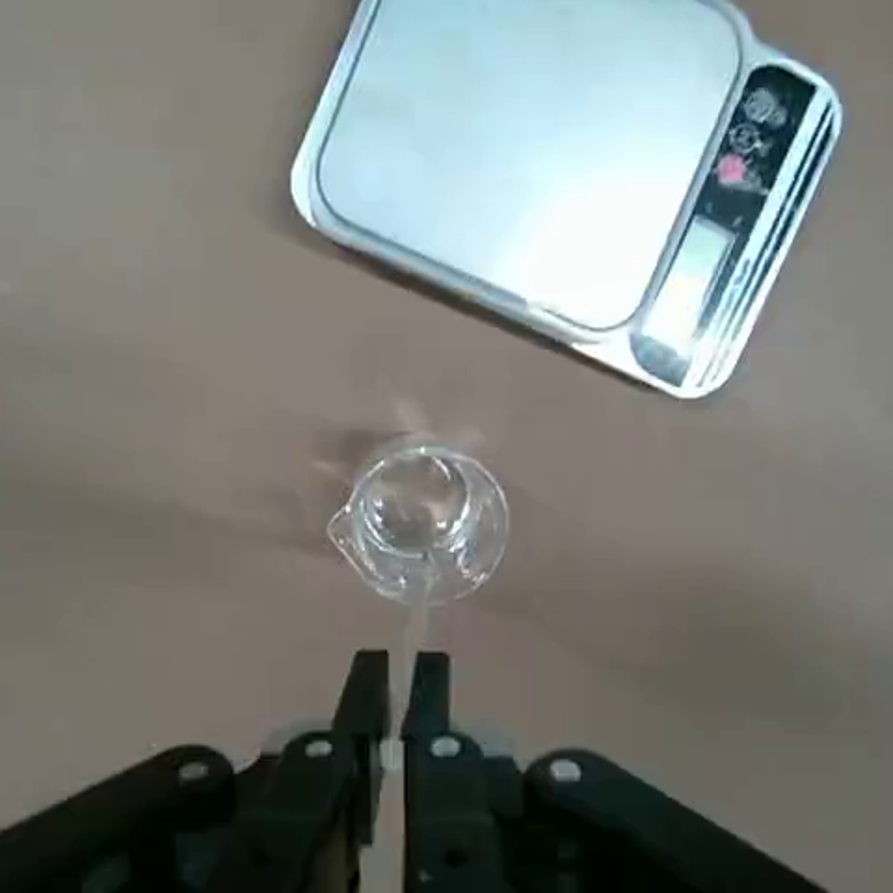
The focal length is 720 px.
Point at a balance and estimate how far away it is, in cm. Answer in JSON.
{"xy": [598, 168], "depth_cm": 28.2}
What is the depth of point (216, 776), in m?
0.105
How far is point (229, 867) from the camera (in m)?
0.077
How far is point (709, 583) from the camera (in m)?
0.350
